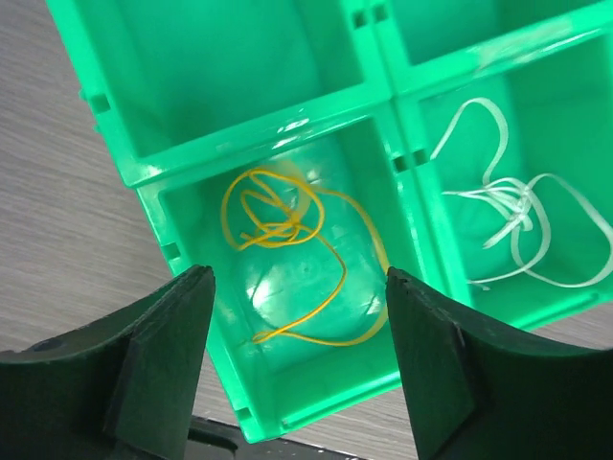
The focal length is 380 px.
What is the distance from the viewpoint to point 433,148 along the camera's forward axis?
0.245m

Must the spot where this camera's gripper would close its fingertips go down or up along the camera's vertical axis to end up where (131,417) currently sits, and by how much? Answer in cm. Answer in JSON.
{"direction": "down", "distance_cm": 2.1}

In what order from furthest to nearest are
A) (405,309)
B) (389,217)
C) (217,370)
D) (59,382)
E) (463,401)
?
1. (389,217)
2. (217,370)
3. (405,309)
4. (463,401)
5. (59,382)

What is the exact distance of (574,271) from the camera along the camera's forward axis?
0.811ft

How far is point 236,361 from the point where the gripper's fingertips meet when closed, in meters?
0.063

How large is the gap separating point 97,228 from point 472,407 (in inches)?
9.17

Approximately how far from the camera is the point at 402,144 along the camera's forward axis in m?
0.171

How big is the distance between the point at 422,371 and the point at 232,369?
0.103 meters

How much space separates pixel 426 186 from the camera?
6.90 inches

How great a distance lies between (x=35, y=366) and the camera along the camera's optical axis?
0.052 meters

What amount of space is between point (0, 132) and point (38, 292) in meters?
0.099

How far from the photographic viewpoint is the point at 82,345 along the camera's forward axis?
0.243 feet

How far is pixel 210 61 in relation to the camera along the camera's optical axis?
22.2cm

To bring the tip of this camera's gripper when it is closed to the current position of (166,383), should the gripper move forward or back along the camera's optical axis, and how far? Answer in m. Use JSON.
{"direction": "back", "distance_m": 0.050}

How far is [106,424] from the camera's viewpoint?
7.0cm

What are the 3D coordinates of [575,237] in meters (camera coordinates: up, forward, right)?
(-0.003, 0.239, 0.172)

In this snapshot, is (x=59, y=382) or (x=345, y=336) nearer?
(x=59, y=382)

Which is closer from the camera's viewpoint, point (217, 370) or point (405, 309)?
point (405, 309)

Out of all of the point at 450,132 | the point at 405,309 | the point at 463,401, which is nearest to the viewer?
the point at 463,401

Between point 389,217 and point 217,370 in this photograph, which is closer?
point 217,370

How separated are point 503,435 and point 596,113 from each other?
20.0 centimetres

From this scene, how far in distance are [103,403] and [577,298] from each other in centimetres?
27.1

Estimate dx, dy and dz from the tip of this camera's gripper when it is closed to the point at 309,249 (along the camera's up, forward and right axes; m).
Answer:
(0.007, 0.101, 0.005)

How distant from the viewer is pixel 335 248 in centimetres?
25.2

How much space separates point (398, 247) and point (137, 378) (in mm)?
151

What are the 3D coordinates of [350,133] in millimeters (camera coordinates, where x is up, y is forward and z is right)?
(56, 213, 24)

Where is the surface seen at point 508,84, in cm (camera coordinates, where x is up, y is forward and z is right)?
(9.7, 24.7, 13.3)
